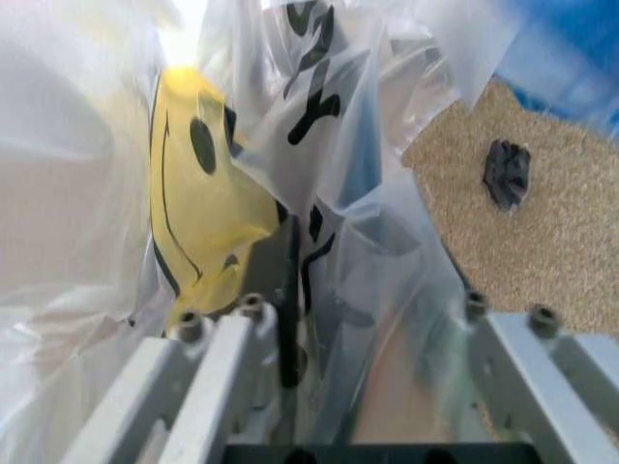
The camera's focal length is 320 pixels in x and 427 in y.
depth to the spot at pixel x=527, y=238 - 12 inches
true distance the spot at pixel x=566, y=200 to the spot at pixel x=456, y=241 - 4 inches
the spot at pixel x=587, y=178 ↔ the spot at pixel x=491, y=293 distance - 5 inches
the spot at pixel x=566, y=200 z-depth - 12 inches
